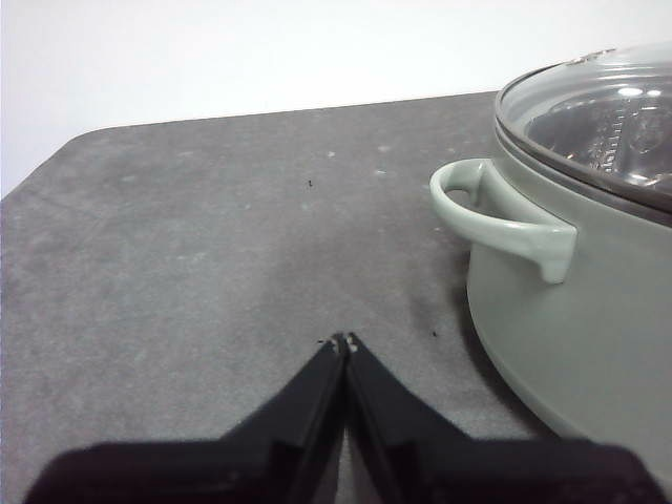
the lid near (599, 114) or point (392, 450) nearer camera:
Point (392, 450).
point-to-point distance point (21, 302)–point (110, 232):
107 mm.
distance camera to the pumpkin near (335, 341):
Not in frame.
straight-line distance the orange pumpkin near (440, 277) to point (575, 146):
Not in this picture.
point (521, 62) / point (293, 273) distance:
579 mm.
